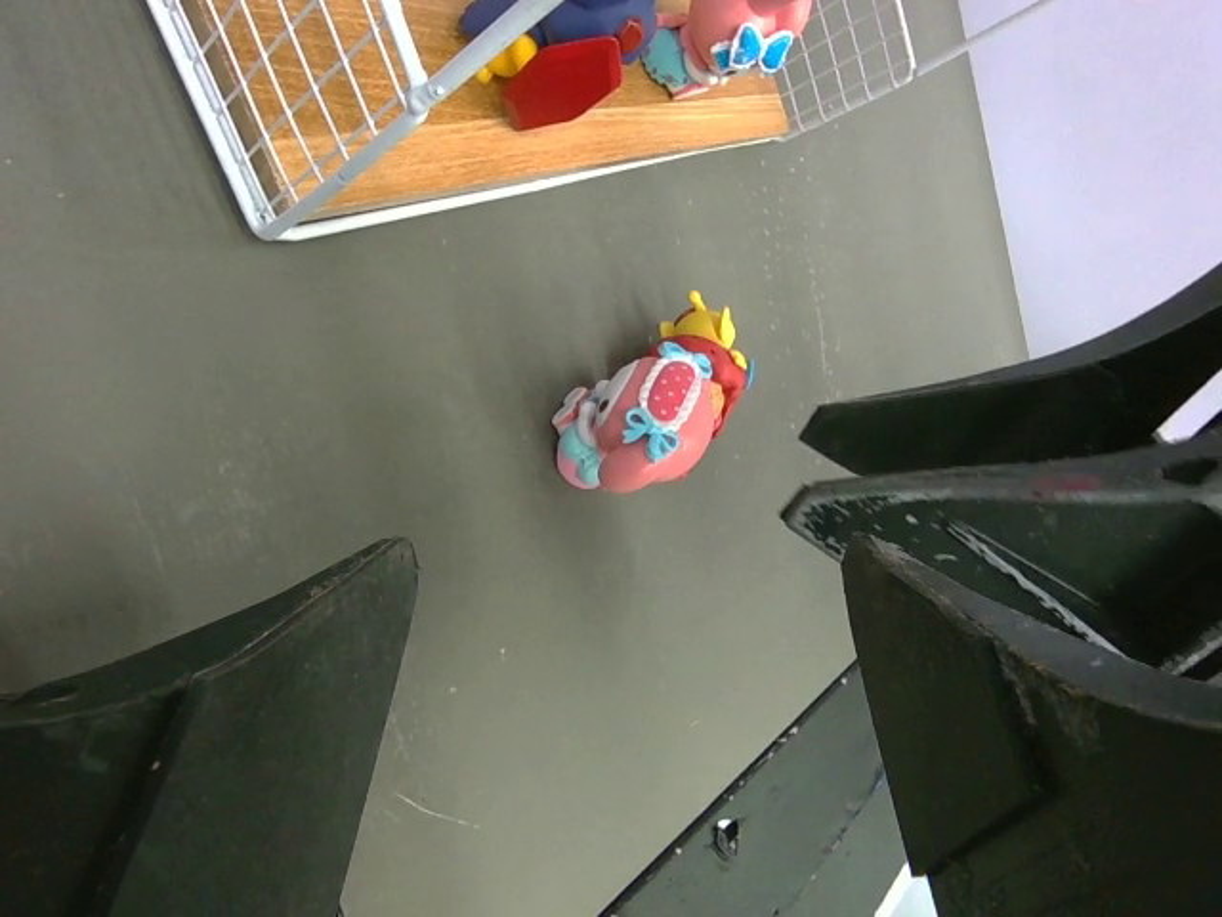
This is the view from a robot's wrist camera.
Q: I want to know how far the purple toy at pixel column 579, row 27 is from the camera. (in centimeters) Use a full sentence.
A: The photo places the purple toy at pixel column 579, row 27 at a depth of 21.5 cm.
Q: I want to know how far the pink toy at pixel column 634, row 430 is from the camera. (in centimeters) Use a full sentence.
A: The photo places the pink toy at pixel column 634, row 430 at a depth of 23.0 cm.
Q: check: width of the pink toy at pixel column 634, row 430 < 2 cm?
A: Nope.
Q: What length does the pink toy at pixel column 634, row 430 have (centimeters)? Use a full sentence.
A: The longest visible dimension of the pink toy at pixel column 634, row 430 is 6.0 cm.
